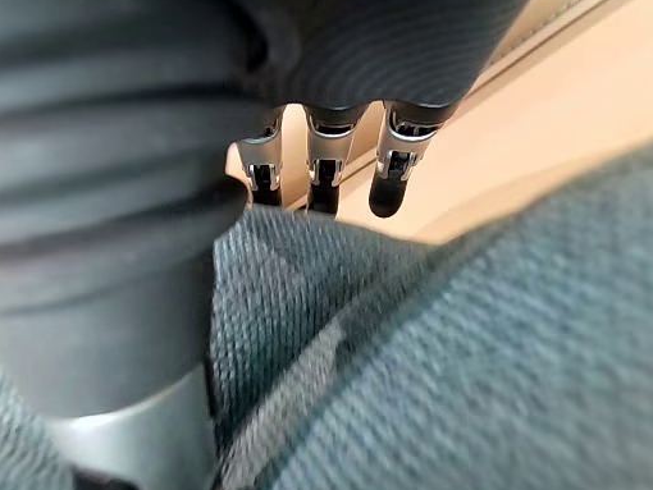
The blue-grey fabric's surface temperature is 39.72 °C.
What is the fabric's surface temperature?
The fabric's surface temperature is 39.72 °C.
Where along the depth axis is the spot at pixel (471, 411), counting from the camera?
about 6.3 cm
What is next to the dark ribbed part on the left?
Blue-grey woven fabric
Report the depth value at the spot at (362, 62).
about 7.4 cm
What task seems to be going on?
A robot hand seems to be reaching over or handling some woven fabric.
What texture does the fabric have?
A coarse, ribbed weave
